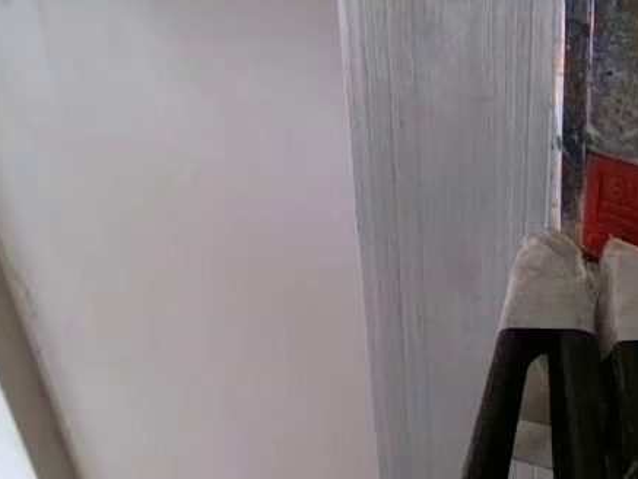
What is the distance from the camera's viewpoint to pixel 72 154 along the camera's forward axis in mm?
633

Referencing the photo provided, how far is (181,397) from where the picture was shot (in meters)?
0.692

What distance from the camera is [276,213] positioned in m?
0.515

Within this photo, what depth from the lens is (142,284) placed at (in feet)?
2.142

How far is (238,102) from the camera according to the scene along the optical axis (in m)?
0.498

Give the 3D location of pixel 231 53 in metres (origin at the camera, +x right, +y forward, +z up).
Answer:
(-0.040, 0.483, 0.090)

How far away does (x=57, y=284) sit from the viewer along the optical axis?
742mm

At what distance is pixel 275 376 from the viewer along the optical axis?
594mm

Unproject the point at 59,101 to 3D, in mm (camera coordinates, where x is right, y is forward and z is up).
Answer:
(-151, 614, 81)

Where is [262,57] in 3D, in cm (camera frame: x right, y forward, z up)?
(-2.4, 46.8, 8.6)

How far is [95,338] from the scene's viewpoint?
74.6 centimetres

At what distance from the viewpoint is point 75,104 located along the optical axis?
604 millimetres
